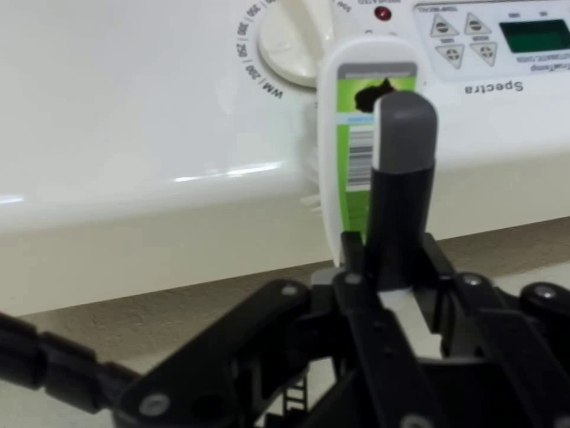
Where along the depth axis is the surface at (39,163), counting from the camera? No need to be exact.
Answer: About 0.18 meters
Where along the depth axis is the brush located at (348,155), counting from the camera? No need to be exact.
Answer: About 0.17 meters
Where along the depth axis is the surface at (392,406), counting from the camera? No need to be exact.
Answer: About 0.07 meters
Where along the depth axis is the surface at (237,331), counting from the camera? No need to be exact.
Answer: About 0.10 meters
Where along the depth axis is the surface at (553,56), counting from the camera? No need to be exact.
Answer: About 0.23 meters
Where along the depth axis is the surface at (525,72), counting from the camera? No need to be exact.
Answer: About 0.23 meters
